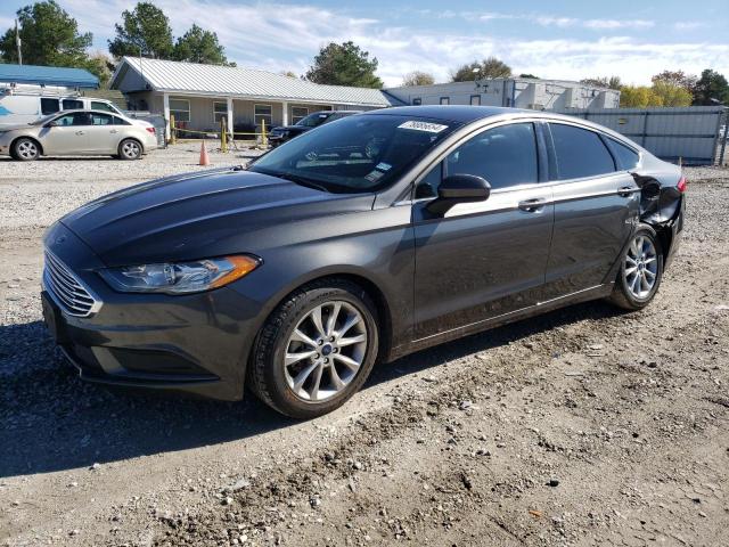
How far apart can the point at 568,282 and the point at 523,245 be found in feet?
2.25

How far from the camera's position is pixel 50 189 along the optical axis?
11.0m

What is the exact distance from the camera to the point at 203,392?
9.75 ft

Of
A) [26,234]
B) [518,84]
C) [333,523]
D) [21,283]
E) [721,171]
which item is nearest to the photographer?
[333,523]

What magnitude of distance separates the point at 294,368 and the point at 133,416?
3.06 feet

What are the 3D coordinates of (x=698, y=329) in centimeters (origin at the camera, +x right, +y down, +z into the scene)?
(275, 46, 499)

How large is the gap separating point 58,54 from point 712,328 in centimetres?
6049

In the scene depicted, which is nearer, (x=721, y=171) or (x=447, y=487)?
(x=447, y=487)

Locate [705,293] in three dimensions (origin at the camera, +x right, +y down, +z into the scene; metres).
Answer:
(3.38, 0.20, 6.01)

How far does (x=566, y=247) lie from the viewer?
440 centimetres

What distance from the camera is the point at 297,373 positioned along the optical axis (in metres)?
3.24

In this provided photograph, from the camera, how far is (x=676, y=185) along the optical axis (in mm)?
5430

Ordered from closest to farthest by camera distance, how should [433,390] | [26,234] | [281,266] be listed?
[281,266]
[433,390]
[26,234]

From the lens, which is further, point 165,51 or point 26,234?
point 165,51

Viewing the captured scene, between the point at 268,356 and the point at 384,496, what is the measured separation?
0.88m

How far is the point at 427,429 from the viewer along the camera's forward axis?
10.9 feet

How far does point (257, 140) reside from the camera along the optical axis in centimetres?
3294

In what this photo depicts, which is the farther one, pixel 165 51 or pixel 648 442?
pixel 165 51

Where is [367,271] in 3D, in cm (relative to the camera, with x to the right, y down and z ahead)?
(2, -1, 330)

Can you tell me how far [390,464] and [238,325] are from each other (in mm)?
1006

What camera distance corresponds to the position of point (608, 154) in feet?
16.2

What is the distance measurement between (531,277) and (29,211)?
7.70 m

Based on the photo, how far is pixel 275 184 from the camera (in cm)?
375
